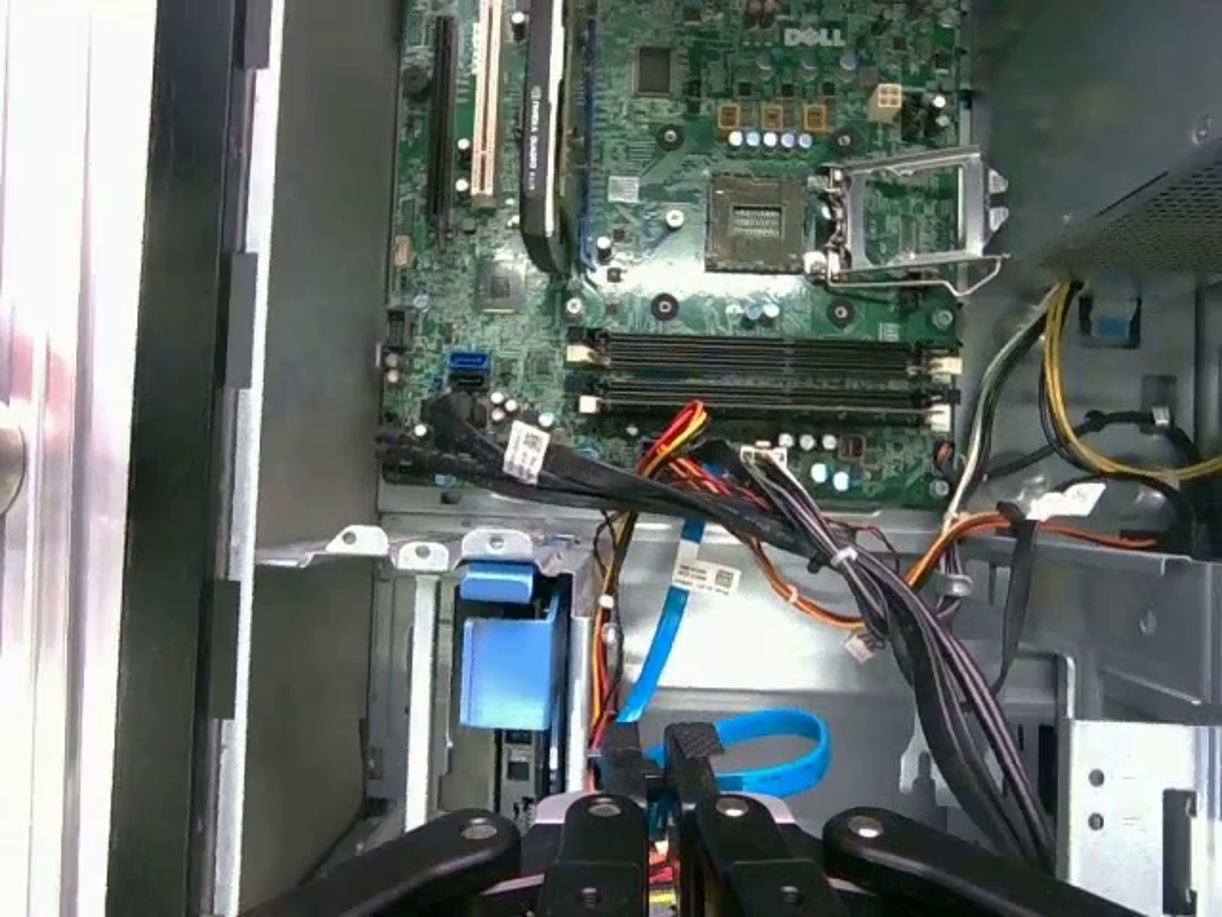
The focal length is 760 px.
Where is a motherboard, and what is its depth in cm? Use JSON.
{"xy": [669, 201], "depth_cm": 32.9}
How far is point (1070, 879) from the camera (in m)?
0.173
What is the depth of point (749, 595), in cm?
33.8
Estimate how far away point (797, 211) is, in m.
0.325
